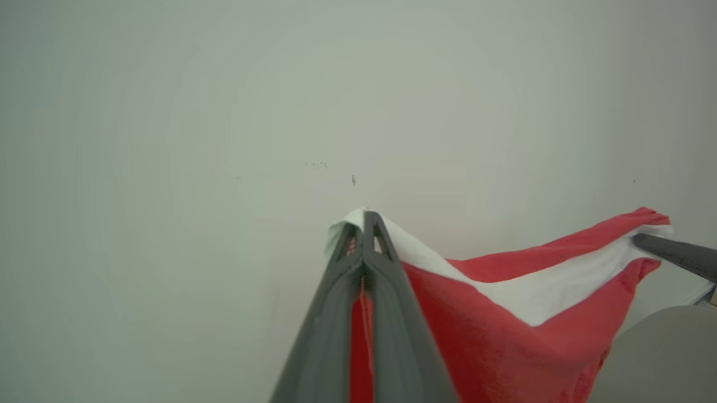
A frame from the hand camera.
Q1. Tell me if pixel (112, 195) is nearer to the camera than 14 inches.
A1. yes

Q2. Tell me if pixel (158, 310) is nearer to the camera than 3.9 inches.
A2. no

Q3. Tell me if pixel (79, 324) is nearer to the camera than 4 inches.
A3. no

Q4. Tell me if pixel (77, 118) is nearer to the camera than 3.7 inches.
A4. no

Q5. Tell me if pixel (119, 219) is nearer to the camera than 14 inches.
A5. yes

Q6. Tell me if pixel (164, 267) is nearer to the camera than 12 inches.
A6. yes

